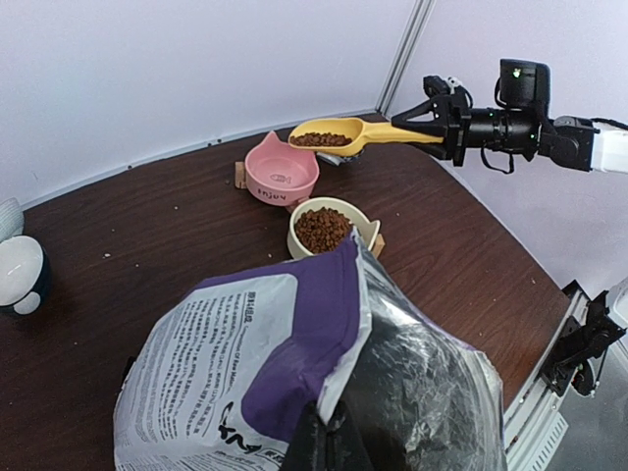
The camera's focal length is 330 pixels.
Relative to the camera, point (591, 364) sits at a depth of 49.3 centimeters.
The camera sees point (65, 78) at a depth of 35.9 centimeters.
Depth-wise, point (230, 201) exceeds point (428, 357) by 40.5 centimeters.
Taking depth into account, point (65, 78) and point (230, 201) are 35.4 centimeters apart.
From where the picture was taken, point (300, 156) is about 58.0 centimeters away.
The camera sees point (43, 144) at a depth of 40.3 centimeters.
